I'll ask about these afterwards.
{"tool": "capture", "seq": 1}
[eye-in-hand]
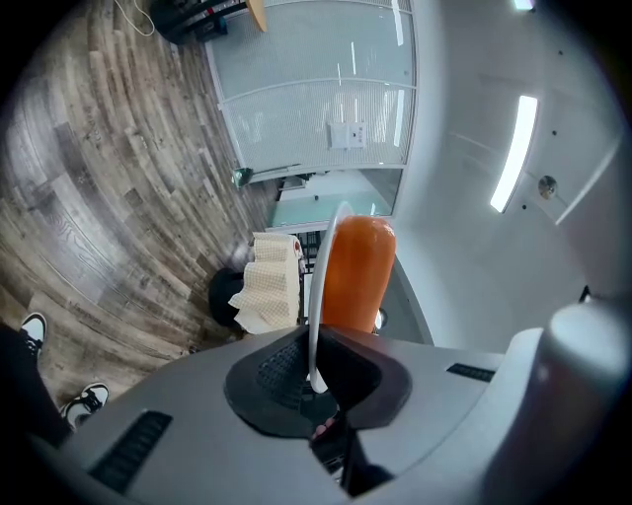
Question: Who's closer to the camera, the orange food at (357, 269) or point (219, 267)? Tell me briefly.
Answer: The orange food at (357, 269), by the look of it.

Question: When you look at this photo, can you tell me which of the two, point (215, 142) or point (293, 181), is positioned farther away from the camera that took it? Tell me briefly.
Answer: Point (293, 181).

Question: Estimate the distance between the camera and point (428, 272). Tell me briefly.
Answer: 1.69 m or so.

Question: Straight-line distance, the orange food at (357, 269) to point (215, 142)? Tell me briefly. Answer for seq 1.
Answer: Estimated: 1.79 m.

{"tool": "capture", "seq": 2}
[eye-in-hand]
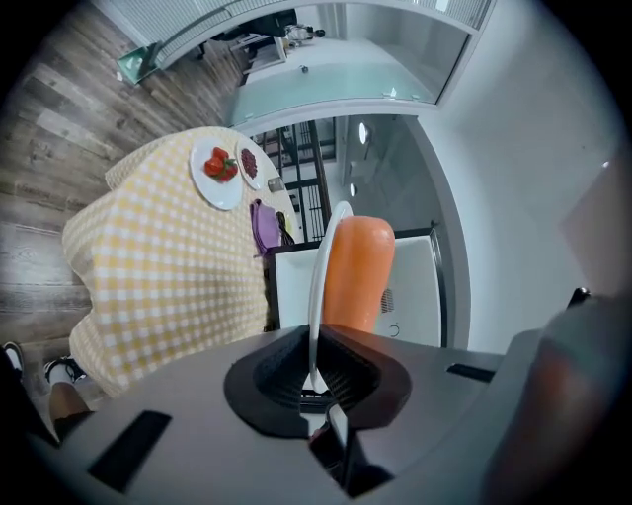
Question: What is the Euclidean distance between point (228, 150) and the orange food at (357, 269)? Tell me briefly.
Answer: Roughly 0.36 m.

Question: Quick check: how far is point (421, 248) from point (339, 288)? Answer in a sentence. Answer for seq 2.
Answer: It's about 0.34 m.

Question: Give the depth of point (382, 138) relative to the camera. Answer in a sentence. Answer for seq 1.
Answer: The camera is 1.45 m from point (382, 138).

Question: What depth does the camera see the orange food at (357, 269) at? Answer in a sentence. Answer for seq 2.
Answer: That's 0.09 m.

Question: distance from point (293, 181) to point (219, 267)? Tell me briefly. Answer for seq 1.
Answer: Just about 3.22 m.

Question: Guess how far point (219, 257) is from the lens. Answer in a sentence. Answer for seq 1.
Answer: That's 1.18 m.

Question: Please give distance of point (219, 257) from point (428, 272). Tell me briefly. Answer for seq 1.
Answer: Around 2.41 m, point to point.

